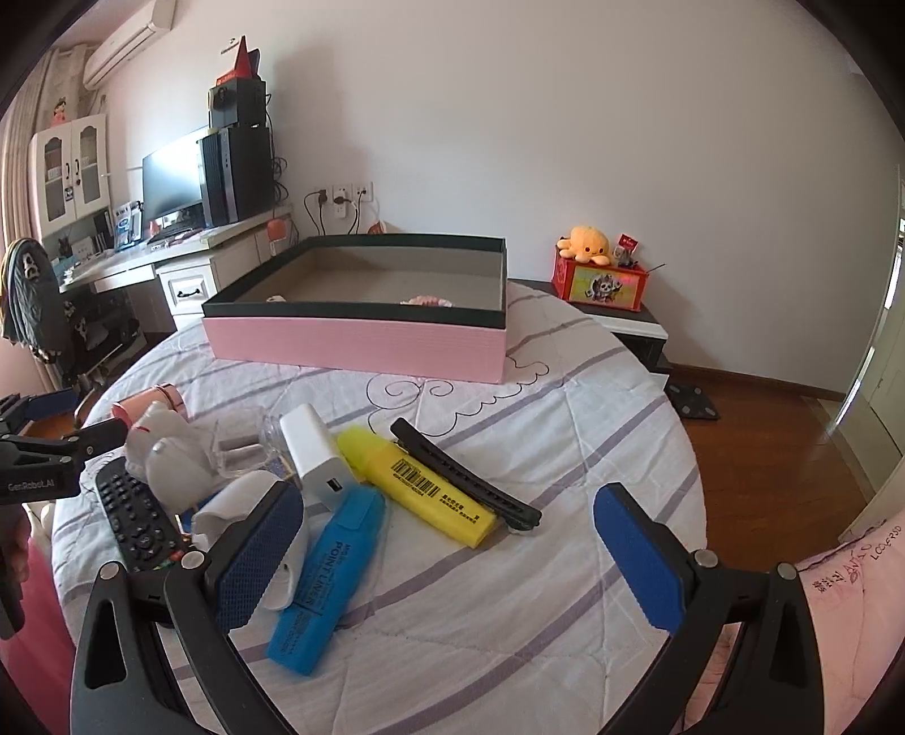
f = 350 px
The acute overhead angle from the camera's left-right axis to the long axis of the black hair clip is 39 deg.
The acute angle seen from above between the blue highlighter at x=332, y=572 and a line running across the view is 74 deg.
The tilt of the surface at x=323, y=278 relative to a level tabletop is 3 deg.
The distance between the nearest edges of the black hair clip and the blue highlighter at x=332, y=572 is 28 mm.
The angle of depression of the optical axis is 34 deg.
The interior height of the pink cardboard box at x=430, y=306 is 51 mm.
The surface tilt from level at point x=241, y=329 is 88 deg.
